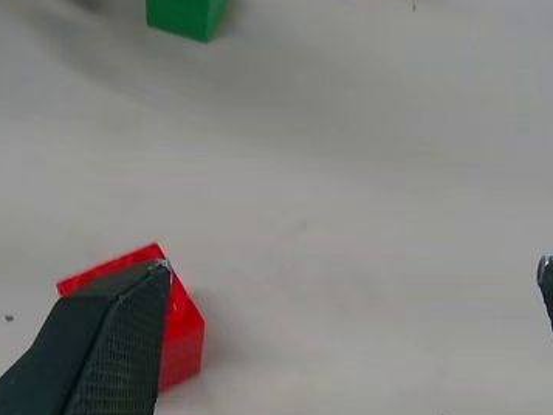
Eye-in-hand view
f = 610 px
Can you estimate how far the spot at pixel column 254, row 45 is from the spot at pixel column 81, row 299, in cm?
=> ~24.1 cm
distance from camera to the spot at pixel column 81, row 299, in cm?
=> ~7.8 cm
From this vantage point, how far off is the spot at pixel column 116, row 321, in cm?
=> ~7.6 cm
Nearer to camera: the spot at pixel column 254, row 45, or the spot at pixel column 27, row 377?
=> the spot at pixel column 27, row 377
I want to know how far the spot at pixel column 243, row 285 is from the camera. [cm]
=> ~21.8 cm
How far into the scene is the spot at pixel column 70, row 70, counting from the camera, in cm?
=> ~26.9 cm
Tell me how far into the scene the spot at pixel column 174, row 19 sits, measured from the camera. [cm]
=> ~28.5 cm
